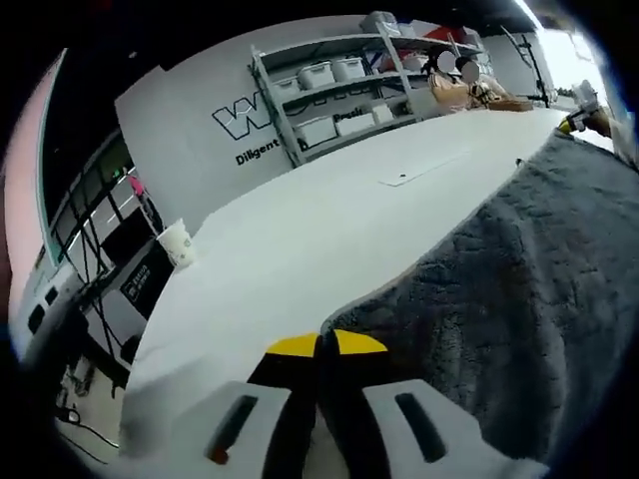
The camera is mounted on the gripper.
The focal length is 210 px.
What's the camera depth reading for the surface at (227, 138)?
Roughly 2.04 m
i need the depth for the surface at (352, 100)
Roughly 2.33 m
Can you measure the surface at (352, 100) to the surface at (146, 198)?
Roughly 2.77 m
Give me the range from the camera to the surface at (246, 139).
Roughly 2.13 m
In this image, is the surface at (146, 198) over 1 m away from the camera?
Yes
